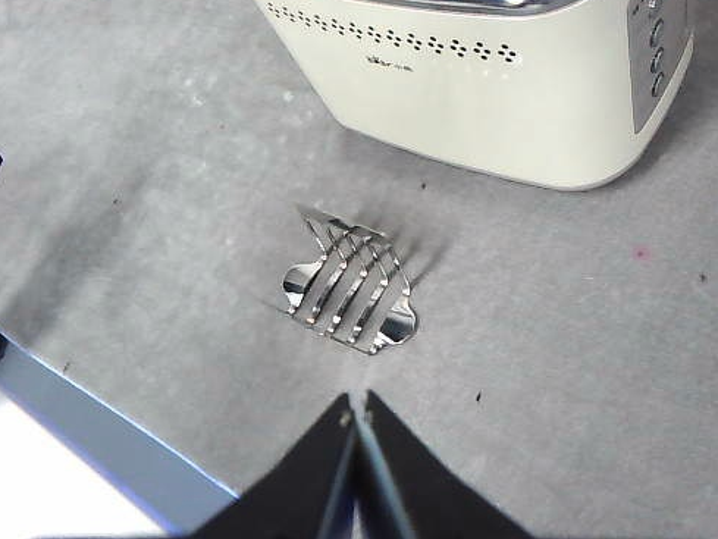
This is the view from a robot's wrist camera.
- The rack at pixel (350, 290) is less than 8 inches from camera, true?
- no
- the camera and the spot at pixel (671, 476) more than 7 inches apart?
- yes
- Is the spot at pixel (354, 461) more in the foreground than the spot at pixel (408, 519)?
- no
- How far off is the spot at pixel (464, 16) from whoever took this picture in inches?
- approx. 12.4 inches
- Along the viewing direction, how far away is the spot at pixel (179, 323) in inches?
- approx. 20.8 inches
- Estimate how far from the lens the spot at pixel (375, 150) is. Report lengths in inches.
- approx. 20.6 inches
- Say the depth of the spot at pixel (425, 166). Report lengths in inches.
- approx. 19.7 inches
